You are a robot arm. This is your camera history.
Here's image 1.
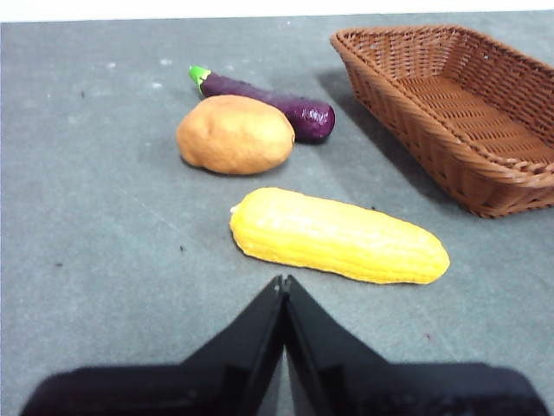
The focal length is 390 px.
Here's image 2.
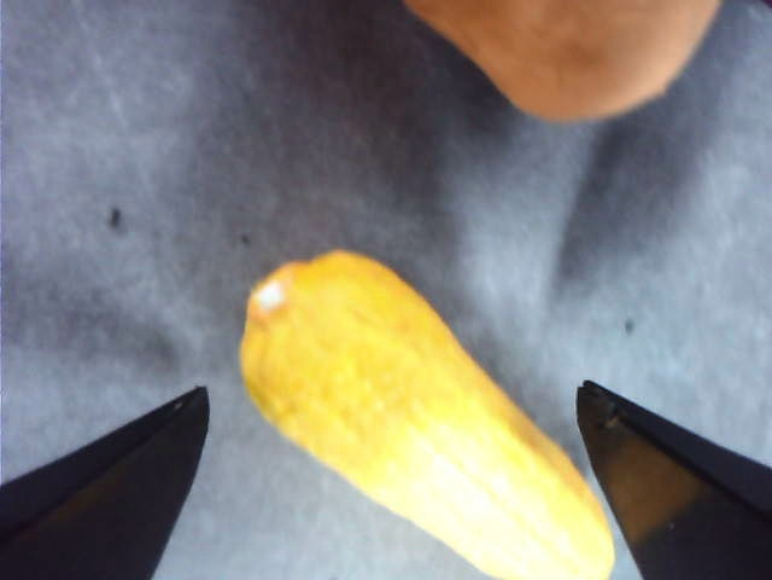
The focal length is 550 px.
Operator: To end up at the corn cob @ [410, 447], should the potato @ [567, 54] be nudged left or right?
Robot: Left.
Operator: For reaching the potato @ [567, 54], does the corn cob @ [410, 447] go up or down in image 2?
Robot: Up.
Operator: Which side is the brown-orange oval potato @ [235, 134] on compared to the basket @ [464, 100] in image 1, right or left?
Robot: Left.
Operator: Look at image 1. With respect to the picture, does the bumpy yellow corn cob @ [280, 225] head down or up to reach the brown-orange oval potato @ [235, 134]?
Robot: Up.
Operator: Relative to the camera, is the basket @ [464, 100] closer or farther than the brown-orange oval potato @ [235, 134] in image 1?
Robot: Farther.
